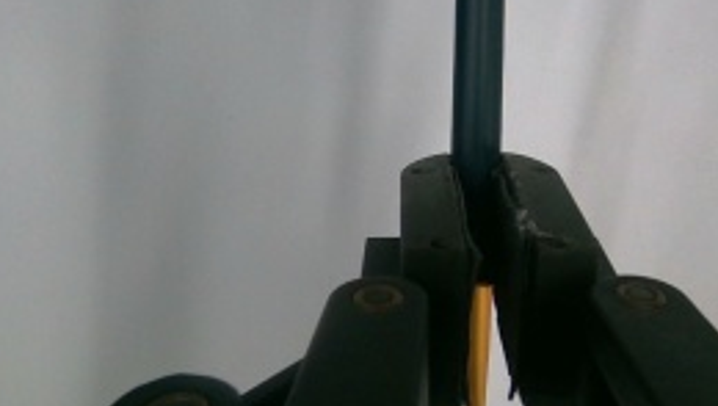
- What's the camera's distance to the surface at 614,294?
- I'd say 7.1 cm.
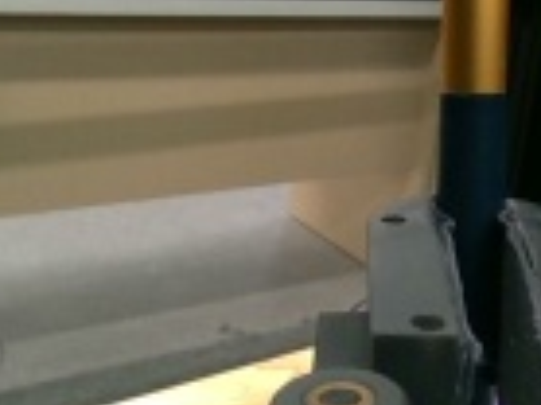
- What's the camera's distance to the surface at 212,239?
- I'd say 235.7 cm.
